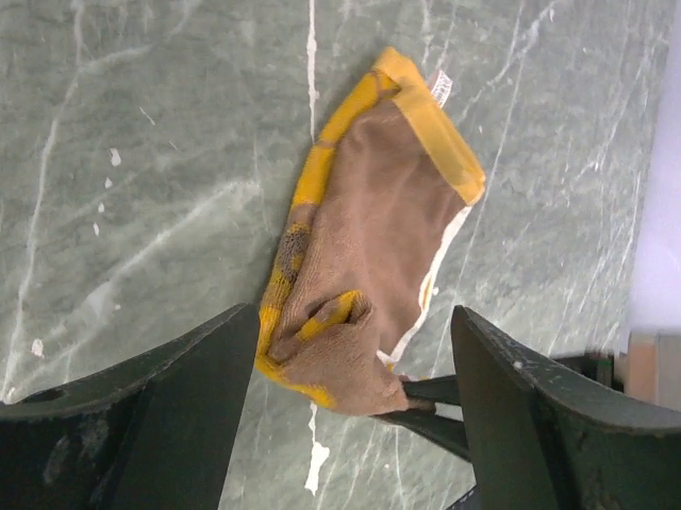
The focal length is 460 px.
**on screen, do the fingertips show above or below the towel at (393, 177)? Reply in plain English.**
The fingertips appear below the towel at (393, 177) in the image.

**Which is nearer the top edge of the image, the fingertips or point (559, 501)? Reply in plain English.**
The fingertips are closer to the top edge than point (559, 501).

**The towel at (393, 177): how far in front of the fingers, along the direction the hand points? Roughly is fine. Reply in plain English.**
5 inches along the approach axis.

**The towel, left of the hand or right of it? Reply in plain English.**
It's right for the towel.

